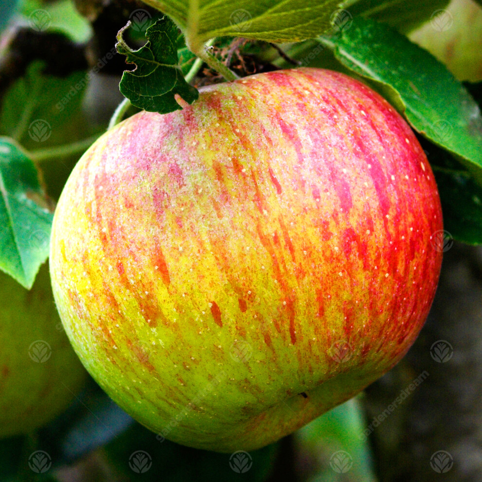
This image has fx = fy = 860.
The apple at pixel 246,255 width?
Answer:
Around 7.7 cm, I'd say.
